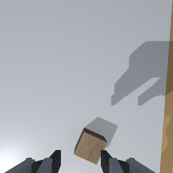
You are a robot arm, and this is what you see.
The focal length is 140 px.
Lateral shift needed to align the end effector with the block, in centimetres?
Looks like 1.5 centimetres to the right.
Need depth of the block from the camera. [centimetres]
I'd say 22.9 centimetres.
